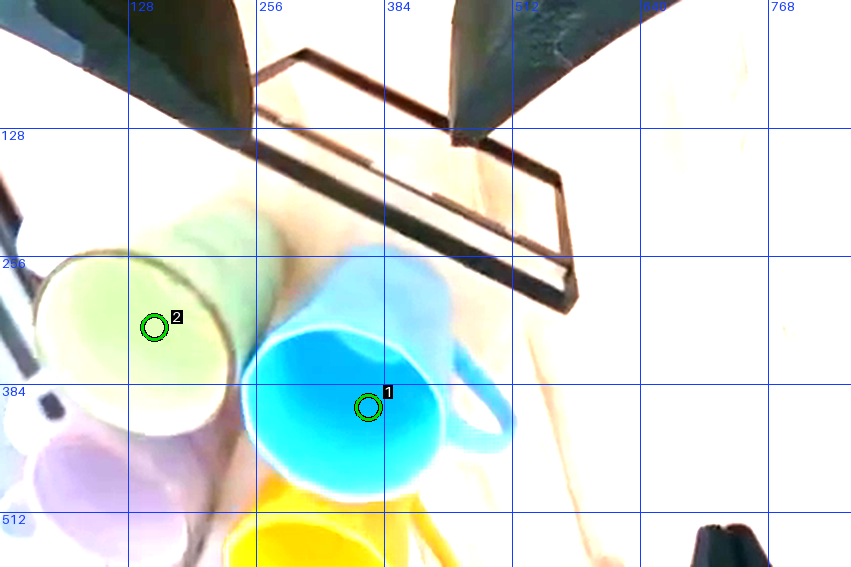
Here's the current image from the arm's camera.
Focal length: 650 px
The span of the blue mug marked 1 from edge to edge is 3.8 inches.
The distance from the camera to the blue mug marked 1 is 12.4 inches.
